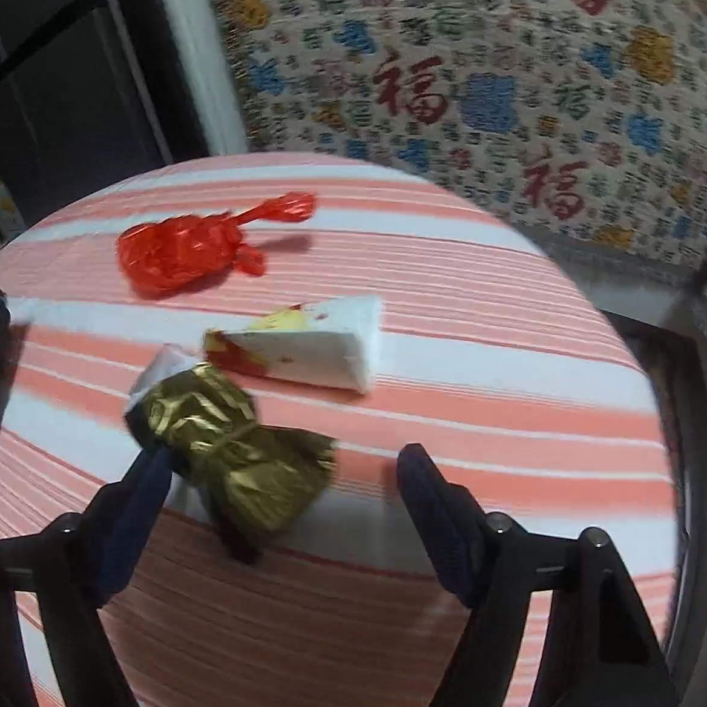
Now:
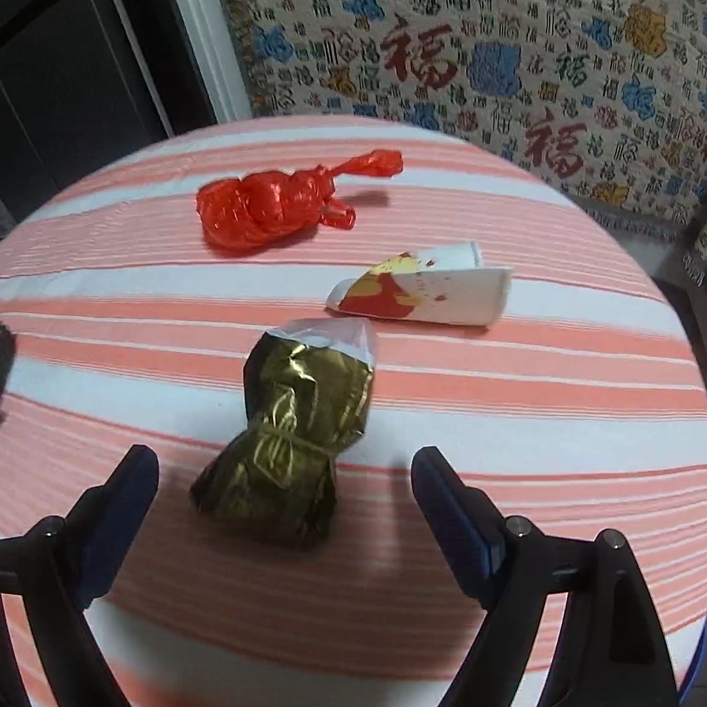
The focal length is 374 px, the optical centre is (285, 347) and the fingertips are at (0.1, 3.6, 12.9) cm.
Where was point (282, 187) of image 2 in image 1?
[191, 233]
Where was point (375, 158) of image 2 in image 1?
[284, 203]
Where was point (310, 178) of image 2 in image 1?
[218, 224]
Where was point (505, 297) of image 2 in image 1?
[362, 362]
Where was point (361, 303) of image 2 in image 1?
[221, 358]
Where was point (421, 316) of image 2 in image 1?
[282, 375]
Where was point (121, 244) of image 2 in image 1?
[69, 277]
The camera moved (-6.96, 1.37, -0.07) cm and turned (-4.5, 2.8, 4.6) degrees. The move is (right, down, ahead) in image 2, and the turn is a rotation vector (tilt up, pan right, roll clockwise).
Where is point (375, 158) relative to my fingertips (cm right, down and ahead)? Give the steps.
Same point in image 1: (284, 203)
Lens distortion: too large to triangulate
Estimated depth ≈ 19.5 cm
Right of the camera ≈ 5.3 cm
Down from the camera ≈ -11.1 cm
From the fingertips = (right, down, depth) − fingertips = (5.3, -11.1, 19.5) − (0.1, 3.6, 12.9) = (5.2, -14.7, 6.6) cm
Is that point where the fingertips would close? no
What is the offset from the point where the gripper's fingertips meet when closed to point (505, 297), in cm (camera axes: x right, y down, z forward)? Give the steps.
Same point in image 1: (362, 362)
Lens distortion: too large to triangulate
Estimated depth ≈ 13.1 cm
Right of the camera ≈ 8.9 cm
Down from the camera ≈ -2.0 cm
From the fingertips = (right, down, depth) − fingertips = (8.9, -2.0, 13.1) − (0.1, 3.6, 12.9) = (8.8, -5.6, 0.2) cm
Is that point where the fingertips would close? no
